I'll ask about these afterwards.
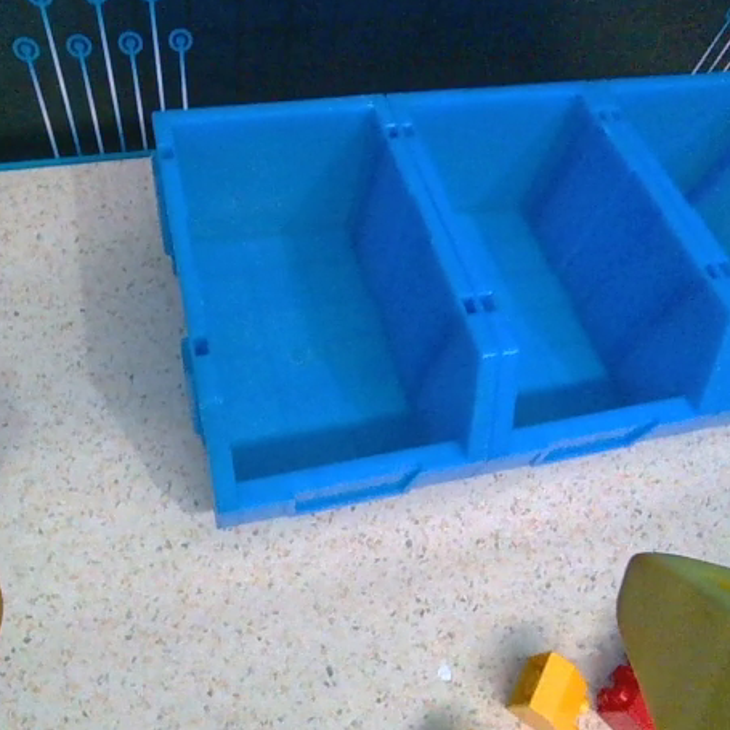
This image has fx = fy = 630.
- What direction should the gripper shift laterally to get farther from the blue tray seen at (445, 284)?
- left
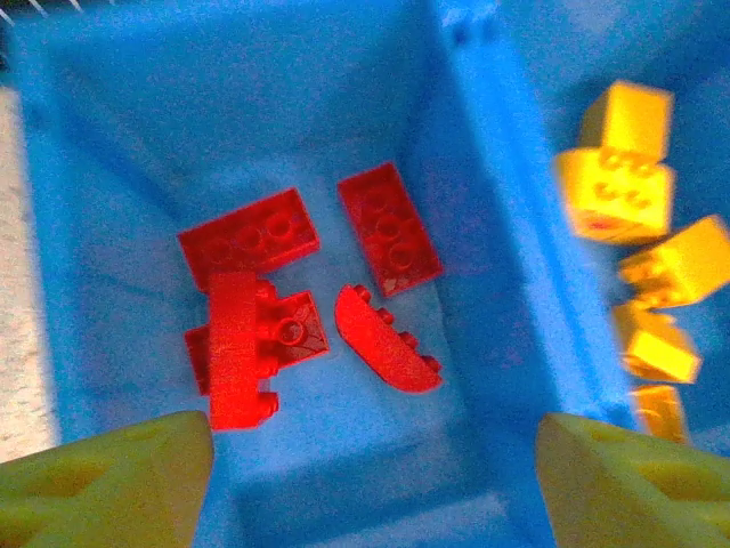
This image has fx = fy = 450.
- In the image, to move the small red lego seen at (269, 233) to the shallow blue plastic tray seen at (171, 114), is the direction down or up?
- up
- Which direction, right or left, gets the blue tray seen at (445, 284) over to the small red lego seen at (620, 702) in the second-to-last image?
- right
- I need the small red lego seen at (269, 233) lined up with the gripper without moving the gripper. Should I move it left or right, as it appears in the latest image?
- right
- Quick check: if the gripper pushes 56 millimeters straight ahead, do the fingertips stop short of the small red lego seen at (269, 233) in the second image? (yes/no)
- yes
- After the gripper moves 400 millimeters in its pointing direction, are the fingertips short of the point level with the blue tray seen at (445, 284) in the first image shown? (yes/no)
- no
